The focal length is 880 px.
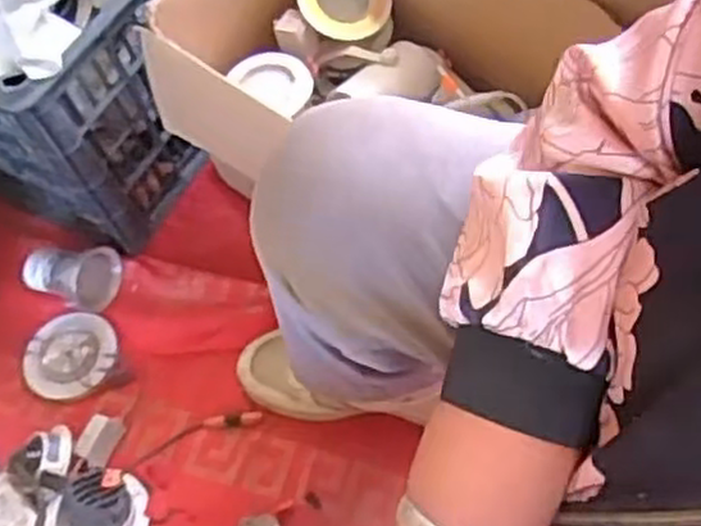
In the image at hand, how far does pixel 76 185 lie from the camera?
2.891 feet

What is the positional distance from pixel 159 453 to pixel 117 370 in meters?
0.103

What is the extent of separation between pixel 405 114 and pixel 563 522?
216 mm

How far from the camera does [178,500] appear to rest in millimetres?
879

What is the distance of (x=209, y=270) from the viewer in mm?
966

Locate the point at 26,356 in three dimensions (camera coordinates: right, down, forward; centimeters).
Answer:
(-31.6, 8.8, 94.8)

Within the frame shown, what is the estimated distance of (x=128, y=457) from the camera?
0.905m

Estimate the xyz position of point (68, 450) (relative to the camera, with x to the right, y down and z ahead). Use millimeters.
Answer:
(-253, 168, 880)

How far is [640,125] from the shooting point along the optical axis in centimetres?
33.5

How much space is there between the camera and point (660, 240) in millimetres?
303

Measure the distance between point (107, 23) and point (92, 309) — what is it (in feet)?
1.012

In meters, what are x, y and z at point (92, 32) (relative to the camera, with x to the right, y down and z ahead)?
(-0.224, -0.206, 0.800)

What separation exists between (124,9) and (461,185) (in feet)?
1.594

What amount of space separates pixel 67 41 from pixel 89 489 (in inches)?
15.71

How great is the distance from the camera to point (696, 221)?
0.277 m

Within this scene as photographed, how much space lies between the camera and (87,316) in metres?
0.973

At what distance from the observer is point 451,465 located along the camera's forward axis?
0.364 metres
